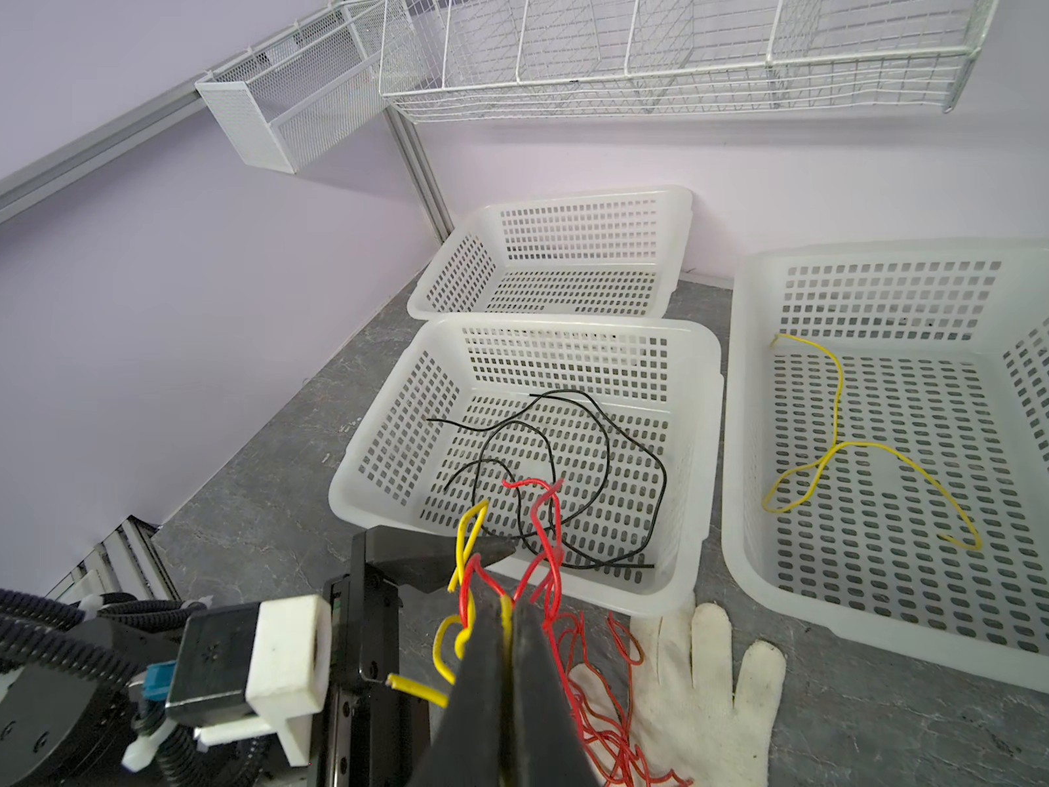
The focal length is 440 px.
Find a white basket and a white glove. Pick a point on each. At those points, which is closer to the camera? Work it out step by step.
White basket: at (974, 334), depth ≈ 43.0 cm
White glove: at (703, 733), depth ≈ 32.2 cm
Comparison: 32.2 < 43.0
Closer to the camera: white glove
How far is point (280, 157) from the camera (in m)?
0.552
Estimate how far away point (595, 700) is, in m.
0.358
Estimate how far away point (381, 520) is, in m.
0.407
